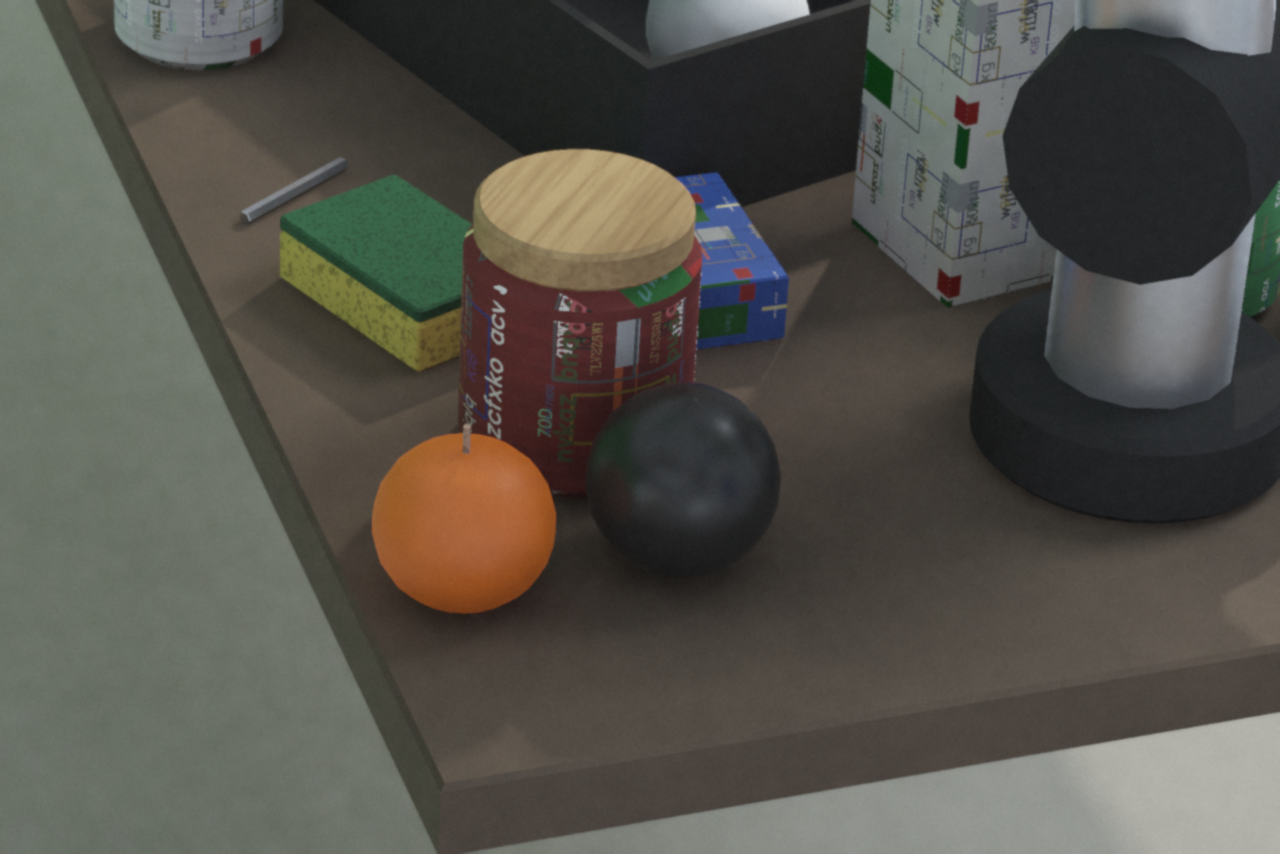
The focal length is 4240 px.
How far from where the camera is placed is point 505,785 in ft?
4.447

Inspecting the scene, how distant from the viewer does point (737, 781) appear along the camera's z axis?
4.550ft

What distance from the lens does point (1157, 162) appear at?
4.669ft

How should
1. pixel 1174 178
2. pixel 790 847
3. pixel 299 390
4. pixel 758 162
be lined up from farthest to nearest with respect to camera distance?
pixel 790 847 → pixel 758 162 → pixel 299 390 → pixel 1174 178

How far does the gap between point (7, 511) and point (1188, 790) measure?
76.4 centimetres

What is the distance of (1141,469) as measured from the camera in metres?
1.478

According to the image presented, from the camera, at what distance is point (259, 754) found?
2.481 m

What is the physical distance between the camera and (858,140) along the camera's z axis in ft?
5.552

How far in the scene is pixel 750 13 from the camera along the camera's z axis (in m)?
1.690

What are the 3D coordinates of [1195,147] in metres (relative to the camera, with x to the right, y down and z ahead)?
(0.185, -0.093, 1.414)

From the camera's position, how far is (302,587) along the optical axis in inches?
103.40

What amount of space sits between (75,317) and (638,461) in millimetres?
1520

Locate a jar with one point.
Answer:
(574, 301)

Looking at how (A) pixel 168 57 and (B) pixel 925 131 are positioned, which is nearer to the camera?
(B) pixel 925 131

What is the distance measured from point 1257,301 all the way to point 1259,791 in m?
0.940

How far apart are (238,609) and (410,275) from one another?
1070 mm

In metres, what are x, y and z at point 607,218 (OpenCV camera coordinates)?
(-0.011, -0.072, 1.457)

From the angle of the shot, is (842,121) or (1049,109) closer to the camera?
(1049,109)
